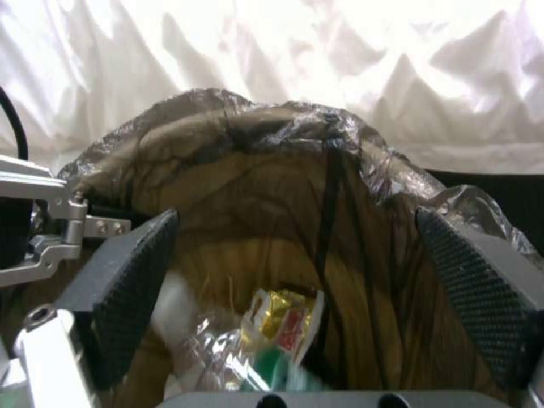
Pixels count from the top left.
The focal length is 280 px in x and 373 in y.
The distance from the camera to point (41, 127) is 0.414 m.
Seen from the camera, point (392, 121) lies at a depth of 0.366 m.
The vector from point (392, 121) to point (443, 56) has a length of 0.082 m.
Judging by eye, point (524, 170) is 0.382 m from the camera.
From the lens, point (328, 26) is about 0.341 m away.
